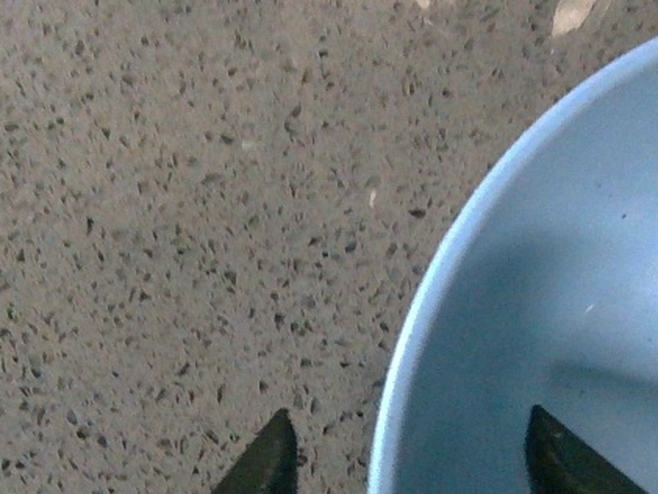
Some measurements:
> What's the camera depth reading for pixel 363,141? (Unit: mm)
Estimated at 136 mm.
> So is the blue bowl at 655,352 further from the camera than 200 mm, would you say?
no
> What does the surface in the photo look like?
Grey-brown, speckled stone or concrete
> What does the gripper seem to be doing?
It seems to be picking up or putting down a blue bowl by its rim.
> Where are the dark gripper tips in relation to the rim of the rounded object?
One dark tip is outside the rim and the other is inside it.
